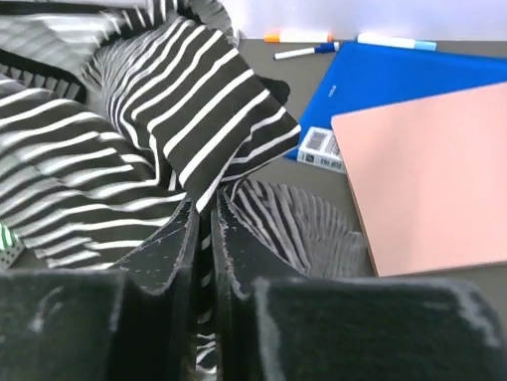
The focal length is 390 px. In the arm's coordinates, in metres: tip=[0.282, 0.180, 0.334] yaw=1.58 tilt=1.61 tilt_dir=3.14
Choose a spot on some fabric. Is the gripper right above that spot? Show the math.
Fabric: at (187, 118)
Spot straight below the gripper: (206, 198)
Error right in the image: about 0.000 m
Error up in the image: about 0.018 m
Image right, in the arm's axes = (cos(yaw), sin(yaw)) = (cos(1.58), sin(1.58)) = (-0.009, 1.000)
Image up, in the arm's axes = (-sin(yaw), cos(yaw)) = (-1.000, -0.009)
Move = error right * image right + error up * image up = 0.000 * (-0.009, 1.000) + 0.018 * (-1.000, -0.009) = (-0.018, 0.000) m
Goal = tip + move = (0.282, 0.180) + (-0.018, 0.000) = (0.264, 0.180) m
Distance to move = sqrt((-0.018)^2 + 0.000^2) = 0.018 m
Lined up (within 0.02 m)? 0.018 < 0.02, so yes
